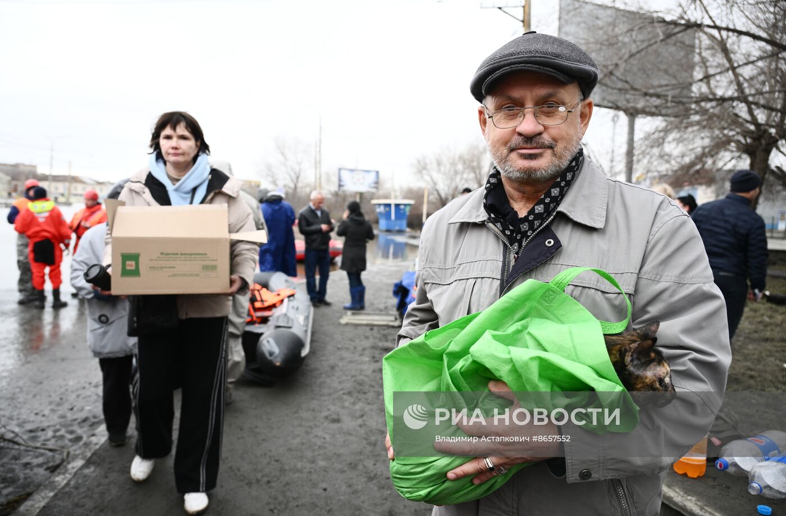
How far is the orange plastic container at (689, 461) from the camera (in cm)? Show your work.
Edges: (673, 470), (707, 438)
Physical size ≈ 31.0 cm
Size in pixels = √((707 − 673)² + (470 − 438)²) = 47 px
Focal length ≈ 470 px
Distance = focal length × physical size / size in pixels = 470 × 31.0 / 47 = 310.0 cm
